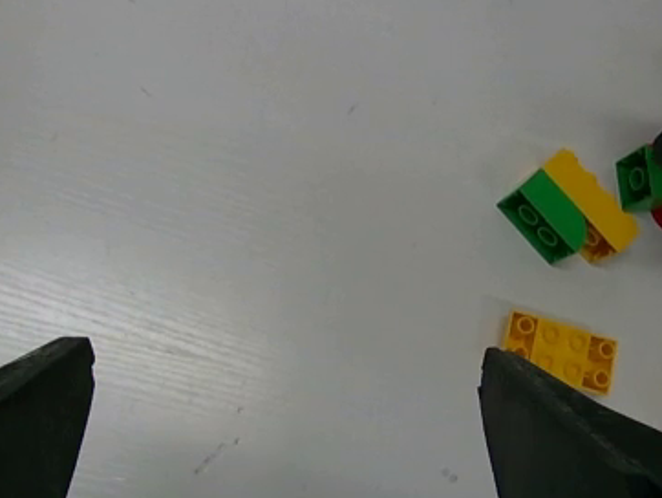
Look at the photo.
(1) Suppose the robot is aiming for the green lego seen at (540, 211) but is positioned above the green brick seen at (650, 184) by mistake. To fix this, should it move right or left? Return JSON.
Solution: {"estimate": "left"}
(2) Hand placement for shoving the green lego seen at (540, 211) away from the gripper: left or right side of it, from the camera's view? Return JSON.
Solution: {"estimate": "left"}
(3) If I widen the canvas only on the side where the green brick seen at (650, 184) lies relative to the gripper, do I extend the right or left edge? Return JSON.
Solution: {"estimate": "right"}
